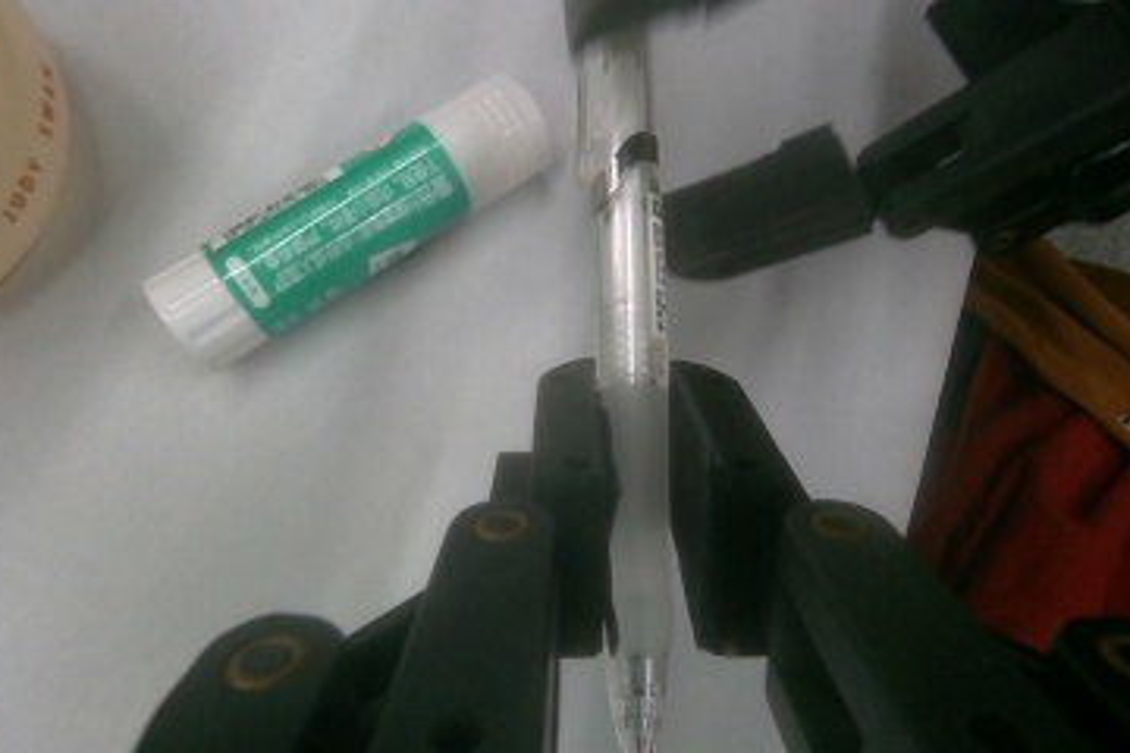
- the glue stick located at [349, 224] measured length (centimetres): 9.5
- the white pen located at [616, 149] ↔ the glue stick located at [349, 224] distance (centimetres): 7.9
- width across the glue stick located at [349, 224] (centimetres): 2.5
